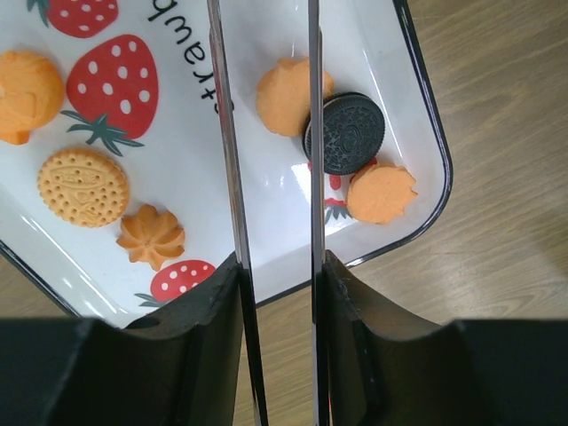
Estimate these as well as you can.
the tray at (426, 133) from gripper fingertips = 11.4 cm
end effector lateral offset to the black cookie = 3.2 cm right
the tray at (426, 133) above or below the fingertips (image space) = above
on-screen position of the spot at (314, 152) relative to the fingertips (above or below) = above
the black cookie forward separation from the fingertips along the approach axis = 6.8 cm
